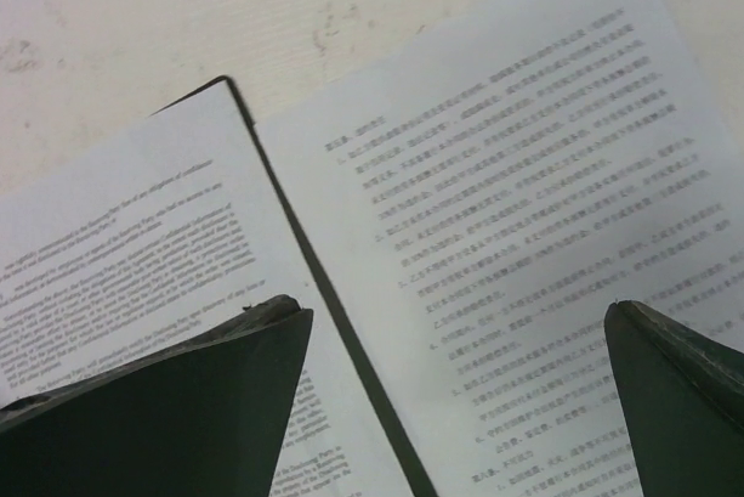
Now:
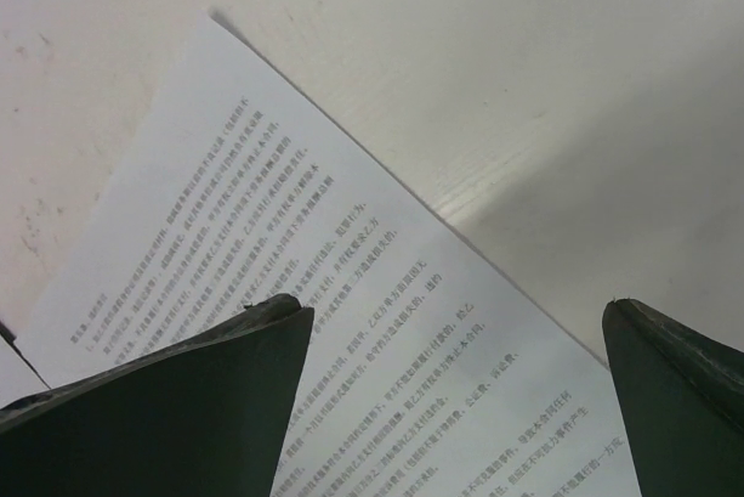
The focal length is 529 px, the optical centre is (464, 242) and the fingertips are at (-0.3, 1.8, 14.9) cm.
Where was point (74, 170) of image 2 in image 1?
out of view
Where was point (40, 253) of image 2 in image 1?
[327, 54]
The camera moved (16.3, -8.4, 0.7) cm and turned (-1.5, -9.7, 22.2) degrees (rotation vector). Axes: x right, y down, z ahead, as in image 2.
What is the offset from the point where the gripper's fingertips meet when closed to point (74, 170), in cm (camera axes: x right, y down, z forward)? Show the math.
In image 1: out of view, so can't triangulate
Depth by eye ≈ 25.8 cm
Right of the camera ≈ -19.3 cm
Down from the camera ≈ -3.5 cm
Offset = (right, down, depth) - fingertips = (-19.3, -3.5, 25.8) - (-0.3, 1.8, 14.9) = (-19.0, -5.3, 10.9) cm
Would the fingertips close on that exact spot? no
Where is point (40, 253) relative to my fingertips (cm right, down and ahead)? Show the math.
In image 1: (327, 54)
Lens distortion: small
Corrected for the turn = (327, 54) rotated by (1.5, 9.7, -22.2) degrees = (356, 93)
Parallax in x = 356 - 40 = 316 px
Pixels from centre = 356 - 464 = -108 px
Depth = (focal length * move right - pixels from centre * move ahead) / parallax = (529 * 16.3 - (-108) * 0.7) / 316 = (8622.7 - (-75.6)) / 316 = 8698.3 / 316 = 27.5 cm
Right of the camera ≈ -22.4 cm
Down from the camera ≈ 0.6 cm
Offset = (right, down, depth) - fingertips = (-22.4, 0.6, 27.5) - (-0.3, 1.8, 14.9) = (-22.1, -1.2, 12.6) cm
Would the fingertips close on that exact spot? no
